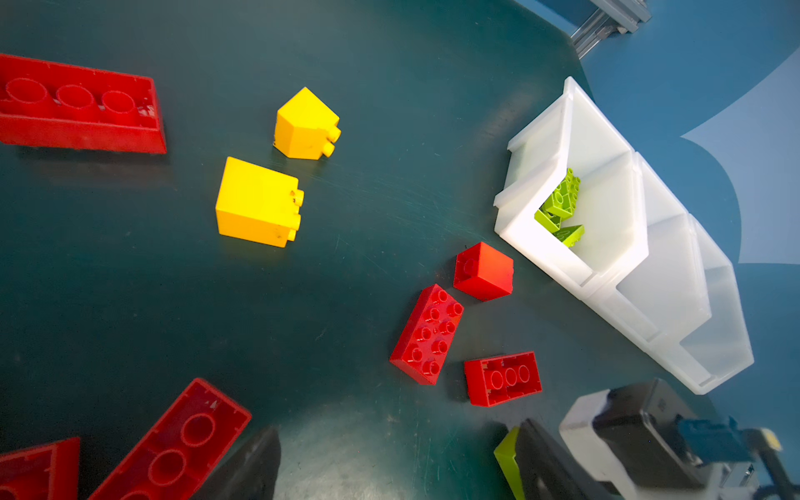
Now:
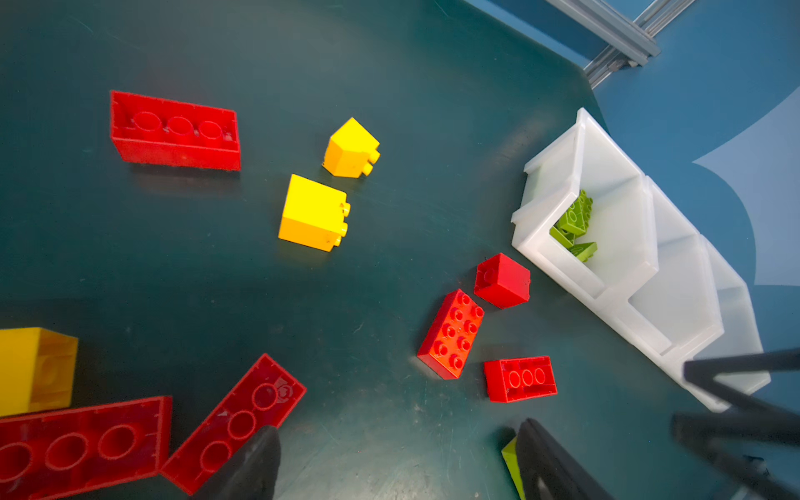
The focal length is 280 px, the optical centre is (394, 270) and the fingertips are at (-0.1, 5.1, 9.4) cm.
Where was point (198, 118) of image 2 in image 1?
[100, 87]
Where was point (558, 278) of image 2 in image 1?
[543, 265]
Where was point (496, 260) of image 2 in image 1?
[476, 250]
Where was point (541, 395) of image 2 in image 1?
[525, 394]
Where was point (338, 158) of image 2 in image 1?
[290, 137]
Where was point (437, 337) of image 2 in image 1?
[410, 340]
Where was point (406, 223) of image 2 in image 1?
[375, 211]
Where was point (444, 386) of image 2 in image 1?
[420, 391]
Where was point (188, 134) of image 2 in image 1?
[89, 108]
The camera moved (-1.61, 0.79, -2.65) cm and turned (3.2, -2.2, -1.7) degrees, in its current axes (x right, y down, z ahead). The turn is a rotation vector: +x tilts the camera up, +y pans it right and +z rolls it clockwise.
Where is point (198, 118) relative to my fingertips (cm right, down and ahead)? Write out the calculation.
In image 1: (100, 87)
Lens distortion: small
With the camera's turn undone = (100, 87) rotated by (-3.2, 2.2, 1.7) degrees = (136, 107)
Parallax in x = 136 - 198 = -62 px
Pixels from centre = 136 - 394 = -258 px
Depth = (focal length × move right - pixels from centre × move ahead) / parallax = (280 × (-1.61) - (-258) × (-2.65)) / (-62) = (-450.8 - 683.7) / (-62) = -1134.5 / (-62) = 18.3 cm
Right of the camera ≈ -12.8 cm
Down from the camera ≈ -9.3 cm
Offset = (right, down, depth) - fingertips = (-12.8, -9.3, 18.3) - (-0.1, 5.1, 9.4) = (-12.7, -14.4, 8.9) cm
Is that point where the fingertips would close? no
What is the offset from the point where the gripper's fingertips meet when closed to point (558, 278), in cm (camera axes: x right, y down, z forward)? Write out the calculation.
In image 1: (543, 265)
Lens distortion: small
With the camera's turn undone = (543, 265) rotated by (-3.2, 2.2, 1.7) degrees = (557, 285)
Parallax in y = 285 - 278 = 7 px, too small to triangulate
Depth ≈ 28.9 cm
Right of the camera = (x - centre x) × depth / focal length = (558 - 394) × 28.9 / 280 = 16.9 cm
Down from the camera = (y - centre y) × depth / focal length = (278 - 270) × 28.9 / 280 = 0.8 cm
Offset = (right, down, depth) - fingertips = (16.9, 0.8, 28.9) - (-0.1, 5.1, 9.4) = (17.0, -4.3, 19.5) cm
Is that point where the fingertips would close? no
